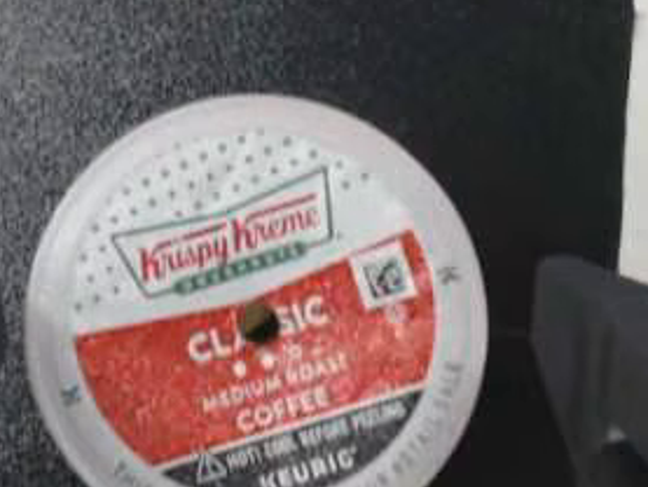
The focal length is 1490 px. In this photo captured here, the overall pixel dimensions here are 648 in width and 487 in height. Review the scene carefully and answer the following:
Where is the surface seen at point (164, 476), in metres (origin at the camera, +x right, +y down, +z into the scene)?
(-0.017, 0.025, 0.157)

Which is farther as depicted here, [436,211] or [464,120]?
[464,120]

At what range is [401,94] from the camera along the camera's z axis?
0.196 metres

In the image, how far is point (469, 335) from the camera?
158 mm

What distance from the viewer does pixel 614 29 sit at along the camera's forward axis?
0.642 feet

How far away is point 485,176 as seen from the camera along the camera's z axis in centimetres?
19.6

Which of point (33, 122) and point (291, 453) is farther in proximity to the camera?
point (33, 122)

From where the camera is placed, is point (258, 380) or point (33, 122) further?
point (33, 122)

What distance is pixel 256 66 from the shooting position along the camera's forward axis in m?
0.195

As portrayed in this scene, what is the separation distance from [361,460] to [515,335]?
44 mm

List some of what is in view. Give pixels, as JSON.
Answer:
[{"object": "red-and-white foil lid", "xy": [256, 326]}]

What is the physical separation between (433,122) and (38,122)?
0.052m

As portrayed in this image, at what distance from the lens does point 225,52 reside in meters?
0.195

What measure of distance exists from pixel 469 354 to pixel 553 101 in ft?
0.166

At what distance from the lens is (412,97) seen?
196mm

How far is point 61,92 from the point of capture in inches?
7.69

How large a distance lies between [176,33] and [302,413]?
6.1 centimetres

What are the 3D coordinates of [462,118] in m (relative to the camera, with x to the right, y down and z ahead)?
(0.018, -0.016, 0.196)
